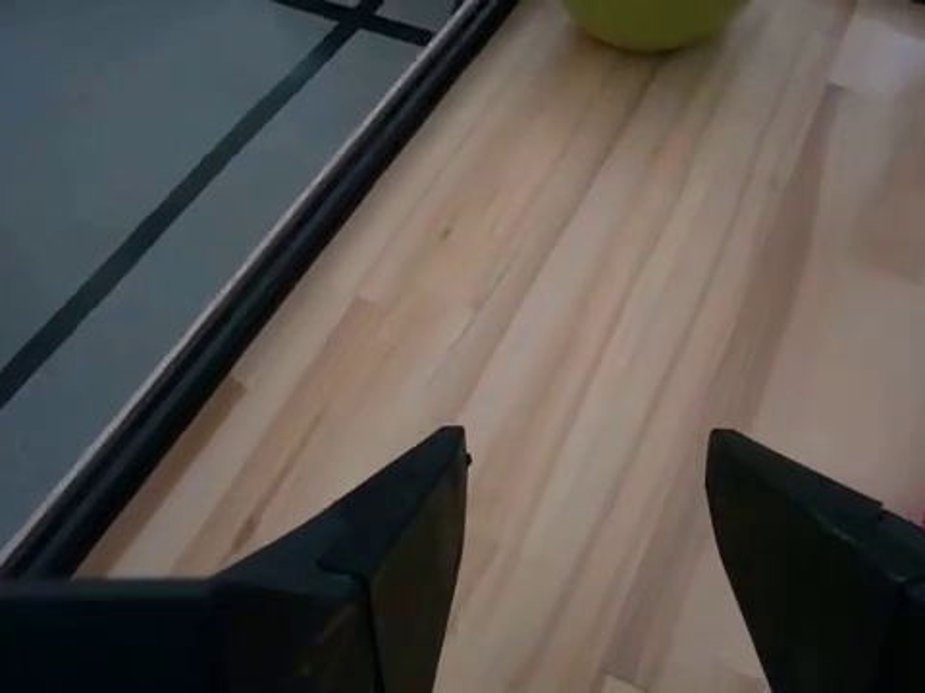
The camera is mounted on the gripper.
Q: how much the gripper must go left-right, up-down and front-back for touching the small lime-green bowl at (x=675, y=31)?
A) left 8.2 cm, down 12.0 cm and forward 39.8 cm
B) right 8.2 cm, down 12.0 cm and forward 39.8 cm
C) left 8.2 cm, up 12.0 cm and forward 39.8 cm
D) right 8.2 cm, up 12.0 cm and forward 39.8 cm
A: D
